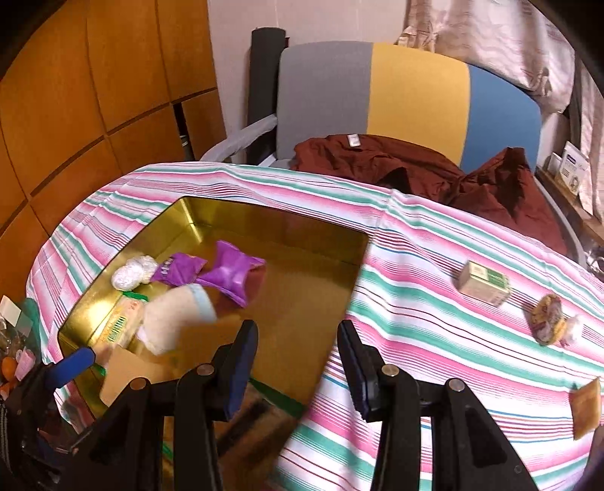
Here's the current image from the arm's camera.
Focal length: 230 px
1. Is the distance from the camera to pixel <179, 126> smaller than the distance from the camera to pixel <444, 195>?
No
2. What's the z-distance of pixel <415, 327> from the camera, in cm?
Roughly 20.2 cm
3. nearer the camera? pixel <483, 291> or pixel <220, 342>
Pixel <220, 342>
4. Please report the distance between the lens and pixel <243, 337>. Report lengths in cm.
Roughly 9.9 cm
